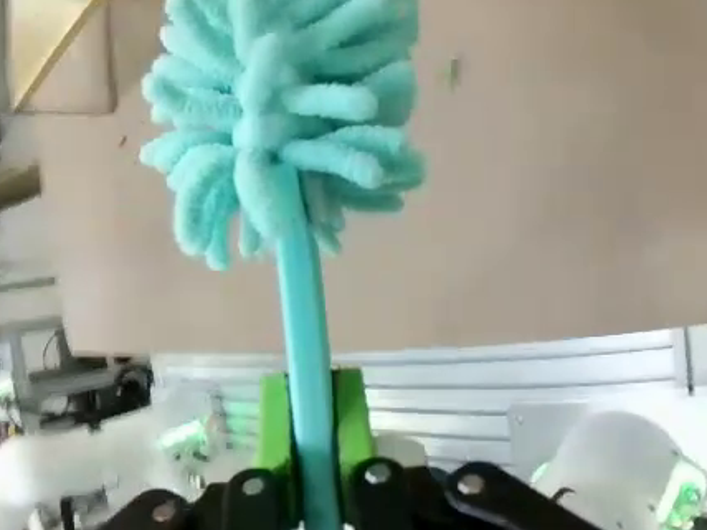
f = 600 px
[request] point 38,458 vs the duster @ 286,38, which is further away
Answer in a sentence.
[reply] Given point 38,458 and the duster @ 286,38, the farther one from the lens is point 38,458.
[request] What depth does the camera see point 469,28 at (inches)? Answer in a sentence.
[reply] Relative to the camera, point 469,28 sits at a depth of 17.8 inches.
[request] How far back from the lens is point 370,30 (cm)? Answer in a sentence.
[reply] The depth of point 370,30 is 13.7 centimeters.
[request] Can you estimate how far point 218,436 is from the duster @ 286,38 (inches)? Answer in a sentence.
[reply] As the crow flies, the duster @ 286,38 to point 218,436 is 35.1 inches.
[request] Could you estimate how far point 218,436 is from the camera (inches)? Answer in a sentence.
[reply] From the viewpoint of this photo, point 218,436 is 36.7 inches away.
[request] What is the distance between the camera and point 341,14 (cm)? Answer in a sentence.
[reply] The camera is separated from point 341,14 by 13.1 centimeters.
